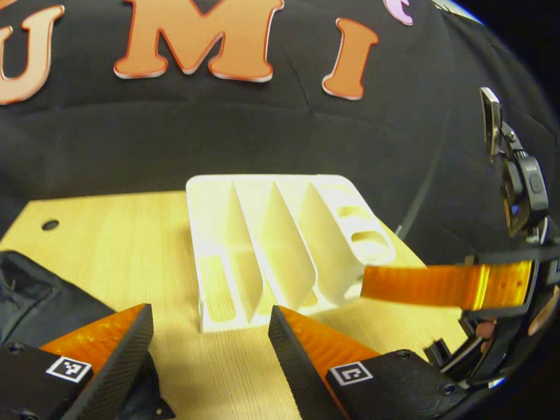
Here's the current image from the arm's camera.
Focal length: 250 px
Query: Please identify which of the wooden table at (121,243) and pixel (248,384) is nearest the camera.
Result: Pretty sure it's pixel (248,384).
Query: Quick one: pixel (122,223) nearer the lens than pixel (39,264)? (yes/no)
Result: no
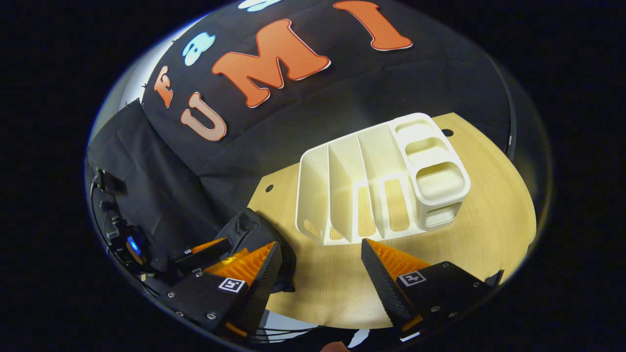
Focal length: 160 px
Query: Please identify which of pixel (404,129) and the schoolbag at (244,230) is nearest the camera.
Result: Pretty sure it's pixel (404,129).
Query: Quick one: pixel (431,236) nearer the lens than pixel (369,133)? (yes/no)
Result: yes
